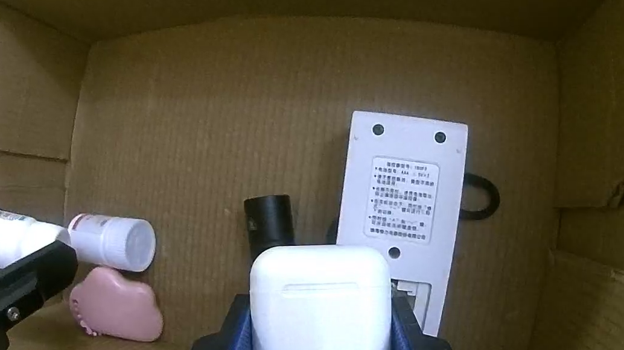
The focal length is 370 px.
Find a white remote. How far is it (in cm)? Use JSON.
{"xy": [402, 205], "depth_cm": 13.3}
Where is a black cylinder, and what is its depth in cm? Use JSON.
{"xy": [269, 220], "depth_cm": 15.0}
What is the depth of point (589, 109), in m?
0.11
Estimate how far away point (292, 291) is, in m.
0.10
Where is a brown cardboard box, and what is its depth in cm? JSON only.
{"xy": [622, 85], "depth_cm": 8.6}
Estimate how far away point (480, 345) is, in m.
0.14
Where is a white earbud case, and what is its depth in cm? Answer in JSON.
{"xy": [320, 332], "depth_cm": 10.0}
